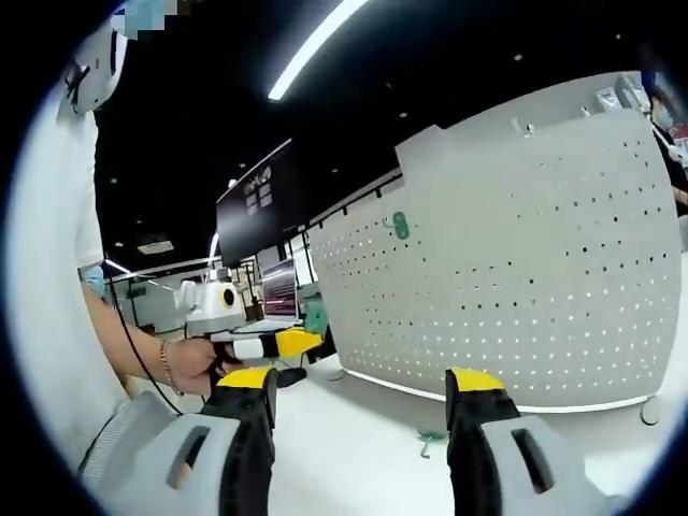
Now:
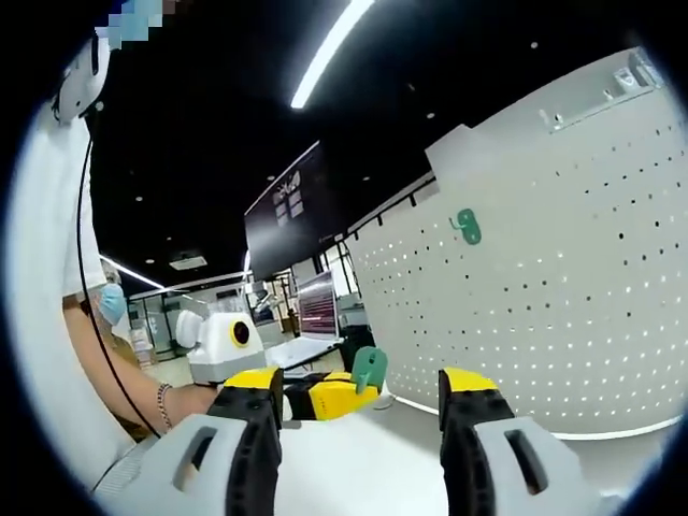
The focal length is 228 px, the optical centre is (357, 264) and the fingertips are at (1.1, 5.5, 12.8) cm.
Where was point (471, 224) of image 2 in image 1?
[402, 224]
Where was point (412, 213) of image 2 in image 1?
[375, 206]
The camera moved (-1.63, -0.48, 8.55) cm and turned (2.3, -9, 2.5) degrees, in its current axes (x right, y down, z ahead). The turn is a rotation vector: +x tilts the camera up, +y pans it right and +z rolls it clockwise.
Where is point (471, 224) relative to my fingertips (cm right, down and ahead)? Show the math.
In image 1: (402, 224)
Lens distortion: too large to triangulate
Estimated depth ~ 25.2 cm
Right of the camera ~ 14.0 cm
Down from the camera ~ -5.0 cm
From the fingertips = (right, down, depth) - fingertips = (14.0, -5.0, 25.2) - (1.1, 5.5, 12.8) = (12.9, -10.5, 12.4) cm
Between the fingers? no
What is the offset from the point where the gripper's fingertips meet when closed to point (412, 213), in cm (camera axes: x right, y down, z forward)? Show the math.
In image 1: (375, 206)
Lens distortion: small
Without the rotation = (375, 206) rotated by (-2.3, 9, -2.5) degrees = (409, 213)
Disparity in x = 409 - 412 = -3 px, too small to triangulate
Estimated depth ~ 33.3 cm
Right of the camera ~ 8.3 cm
Down from the camera ~ -7.8 cm
From the fingertips = (right, down, depth) - fingertips = (8.3, -7.8, 33.3) - (1.1, 5.5, 12.8) = (7.2, -13.3, 20.5) cm
Between the fingers? no
